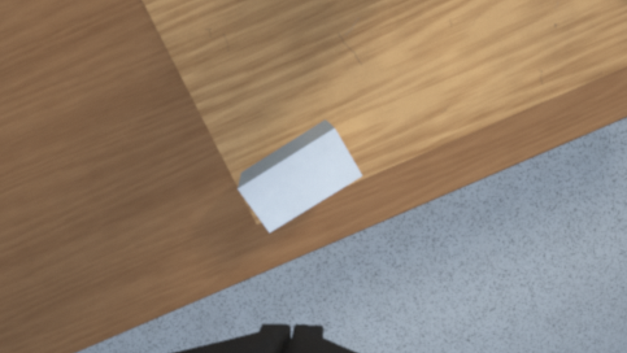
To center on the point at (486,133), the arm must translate right.
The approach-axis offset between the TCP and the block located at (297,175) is 8.9 centimetres.
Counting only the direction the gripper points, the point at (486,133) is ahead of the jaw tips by 13.5 centimetres.
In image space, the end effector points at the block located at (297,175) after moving up.
